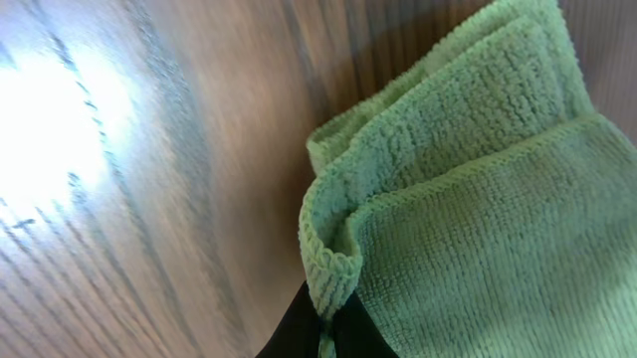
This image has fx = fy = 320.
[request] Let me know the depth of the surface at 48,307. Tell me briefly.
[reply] The camera sees the surface at 48,307 at a depth of 11.2 centimeters.
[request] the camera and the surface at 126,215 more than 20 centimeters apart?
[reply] no
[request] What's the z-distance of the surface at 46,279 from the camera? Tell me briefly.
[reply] The surface at 46,279 has a depth from the camera of 10.8 centimeters.
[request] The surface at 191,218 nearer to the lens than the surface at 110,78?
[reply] no
